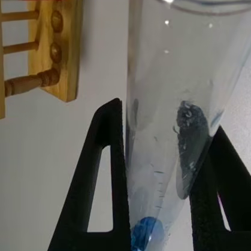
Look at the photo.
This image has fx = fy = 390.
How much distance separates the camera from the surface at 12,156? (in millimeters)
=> 520 millimeters
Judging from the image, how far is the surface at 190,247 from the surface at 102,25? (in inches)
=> 8 inches
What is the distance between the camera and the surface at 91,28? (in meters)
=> 0.34 meters
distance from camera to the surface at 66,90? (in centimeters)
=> 37 centimeters
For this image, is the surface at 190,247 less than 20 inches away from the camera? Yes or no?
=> yes
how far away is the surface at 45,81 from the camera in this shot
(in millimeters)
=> 360 millimeters
